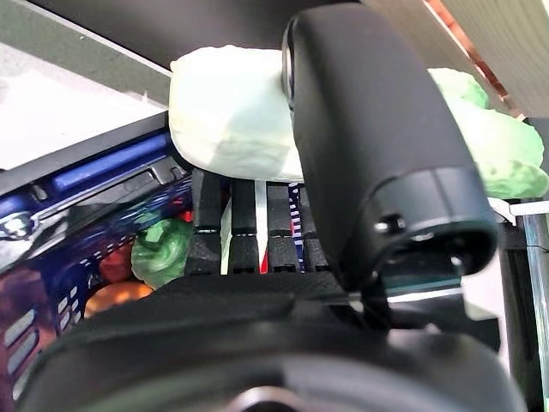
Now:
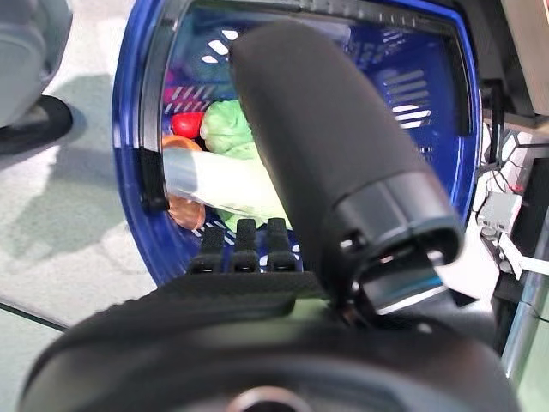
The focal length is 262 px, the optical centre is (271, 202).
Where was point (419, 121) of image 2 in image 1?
hidden
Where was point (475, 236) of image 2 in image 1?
hidden
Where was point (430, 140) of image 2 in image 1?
hidden
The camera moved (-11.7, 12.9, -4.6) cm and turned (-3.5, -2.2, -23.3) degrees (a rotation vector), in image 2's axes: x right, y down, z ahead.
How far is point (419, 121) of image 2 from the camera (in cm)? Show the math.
Match in image 1: hidden, so can't triangulate
Depth ≈ 45.7 cm
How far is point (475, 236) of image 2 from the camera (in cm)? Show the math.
Match in image 1: hidden, so can't triangulate
Depth ≈ 128.2 cm
